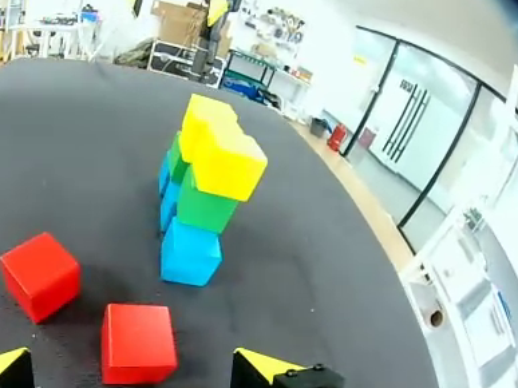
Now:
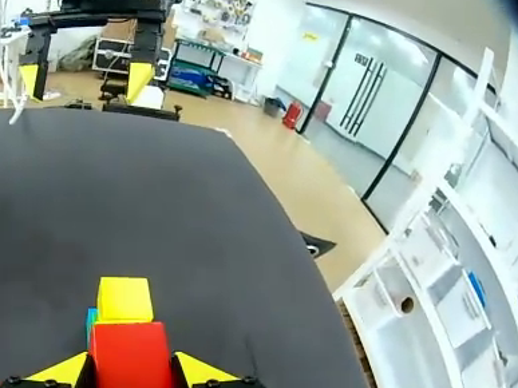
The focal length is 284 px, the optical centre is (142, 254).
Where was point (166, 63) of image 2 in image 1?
[219, 71]
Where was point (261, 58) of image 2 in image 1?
[311, 78]
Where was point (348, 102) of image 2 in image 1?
[392, 128]
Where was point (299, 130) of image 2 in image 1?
[342, 153]
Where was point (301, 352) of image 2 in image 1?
[356, 259]
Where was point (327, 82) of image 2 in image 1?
[372, 106]
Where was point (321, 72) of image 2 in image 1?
[368, 97]
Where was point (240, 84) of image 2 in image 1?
[288, 102]
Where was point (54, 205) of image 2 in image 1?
[129, 111]
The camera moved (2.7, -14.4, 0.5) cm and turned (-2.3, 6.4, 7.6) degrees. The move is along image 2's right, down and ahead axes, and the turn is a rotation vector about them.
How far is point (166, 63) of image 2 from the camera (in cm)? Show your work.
Same point in image 1: (219, 71)
Lens distortion: too large to triangulate
Estimated depth ≈ 306.2 cm
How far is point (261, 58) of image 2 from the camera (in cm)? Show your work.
Same point in image 1: (311, 78)
Lens distortion: too large to triangulate
Estimated depth ≈ 347.5 cm
